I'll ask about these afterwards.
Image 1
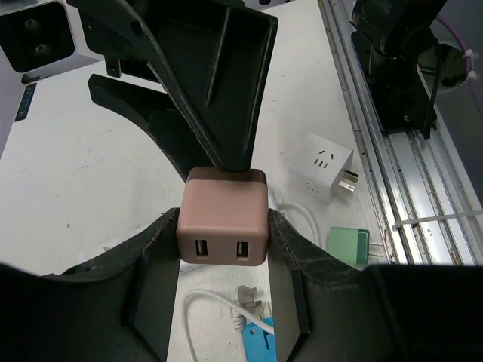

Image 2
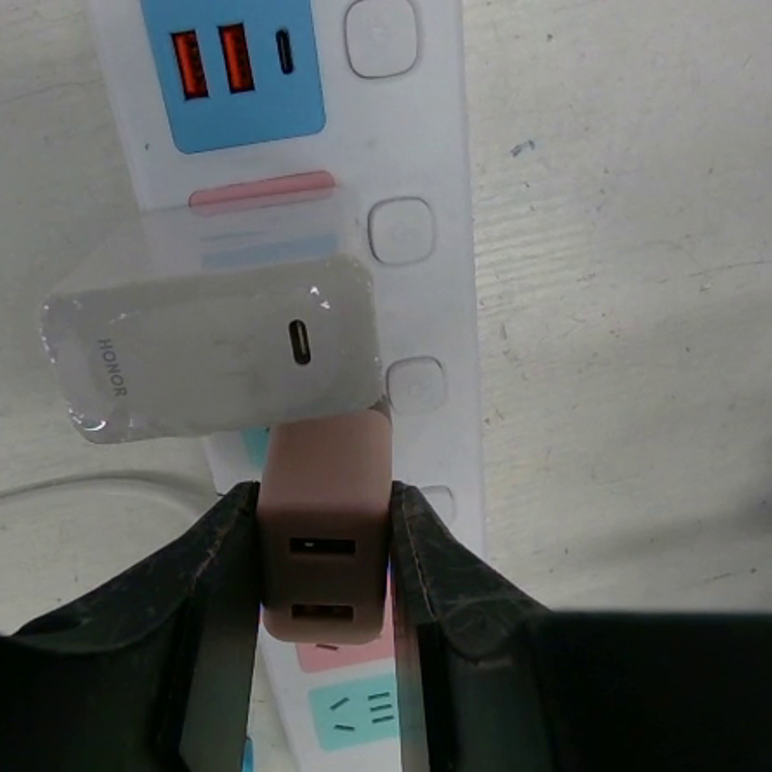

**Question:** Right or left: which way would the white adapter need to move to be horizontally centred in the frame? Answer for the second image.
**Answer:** Right.

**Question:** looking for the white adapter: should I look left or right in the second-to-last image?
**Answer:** Right.

